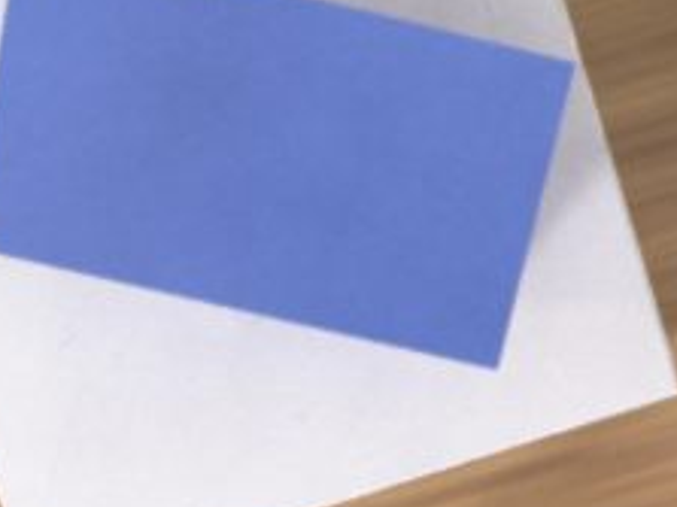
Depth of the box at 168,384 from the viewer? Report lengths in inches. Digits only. 7.1
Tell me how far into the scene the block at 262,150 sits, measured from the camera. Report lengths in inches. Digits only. 5.3
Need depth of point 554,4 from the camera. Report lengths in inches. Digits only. 6.7
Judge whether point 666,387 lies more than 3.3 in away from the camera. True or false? True.
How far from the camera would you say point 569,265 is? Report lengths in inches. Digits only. 6.9
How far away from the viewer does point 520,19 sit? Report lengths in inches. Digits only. 6.7
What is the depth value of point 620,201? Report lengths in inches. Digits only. 6.8
